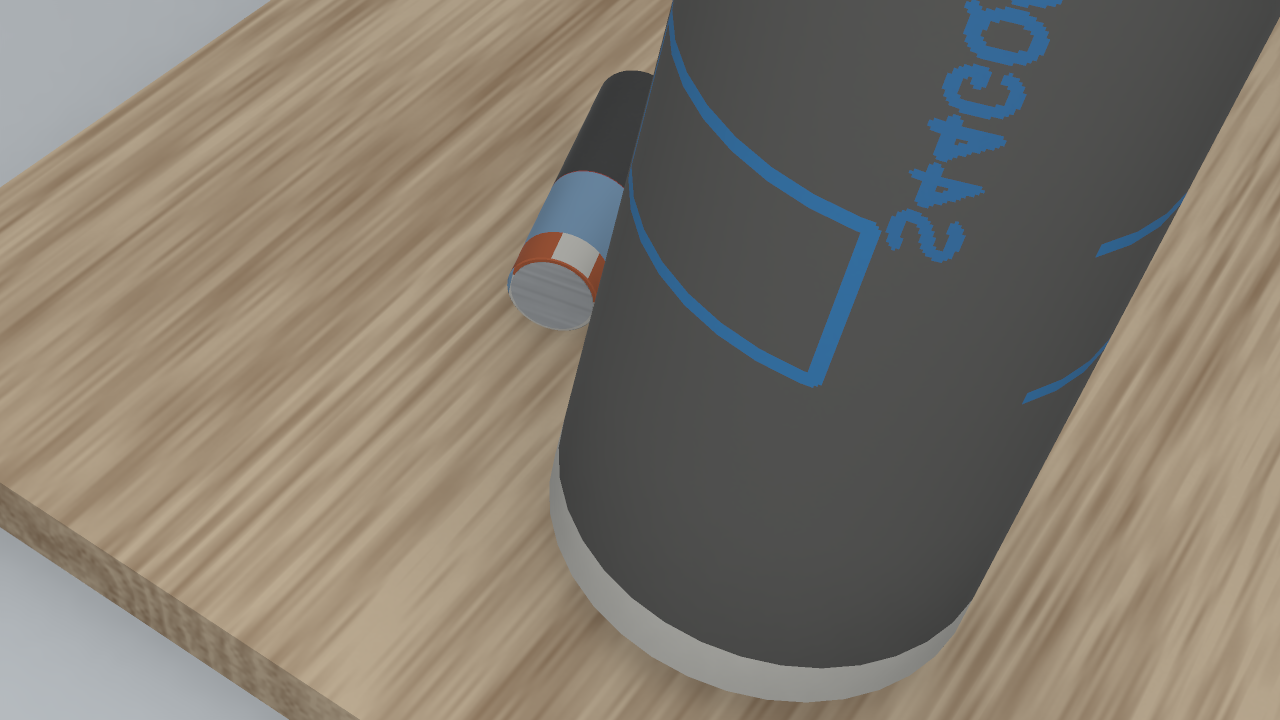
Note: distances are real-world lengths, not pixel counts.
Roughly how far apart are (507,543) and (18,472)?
0.07 metres

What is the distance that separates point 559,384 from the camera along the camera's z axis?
0.30m

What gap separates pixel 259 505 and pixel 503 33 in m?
0.12

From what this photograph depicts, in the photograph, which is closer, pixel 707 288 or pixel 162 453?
pixel 707 288

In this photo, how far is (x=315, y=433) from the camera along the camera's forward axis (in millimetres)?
287

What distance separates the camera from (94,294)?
11.68 inches

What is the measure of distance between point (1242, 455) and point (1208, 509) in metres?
0.01

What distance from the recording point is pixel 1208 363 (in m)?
0.34

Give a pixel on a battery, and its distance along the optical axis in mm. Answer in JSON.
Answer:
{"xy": [581, 211], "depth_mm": 308}

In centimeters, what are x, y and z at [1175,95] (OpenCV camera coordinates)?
(5.2, -2.5, 19.6)

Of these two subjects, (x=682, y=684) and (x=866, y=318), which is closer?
(x=866, y=318)

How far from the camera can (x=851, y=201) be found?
0.20m

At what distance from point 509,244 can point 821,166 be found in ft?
0.41

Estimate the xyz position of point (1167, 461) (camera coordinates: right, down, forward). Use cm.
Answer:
(8.2, 1.6, 31.7)

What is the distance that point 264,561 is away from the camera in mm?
270

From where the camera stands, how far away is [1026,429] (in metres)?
0.23

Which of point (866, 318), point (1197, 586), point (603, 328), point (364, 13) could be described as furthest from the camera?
point (364, 13)

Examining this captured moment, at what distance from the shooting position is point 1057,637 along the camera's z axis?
28.8 centimetres
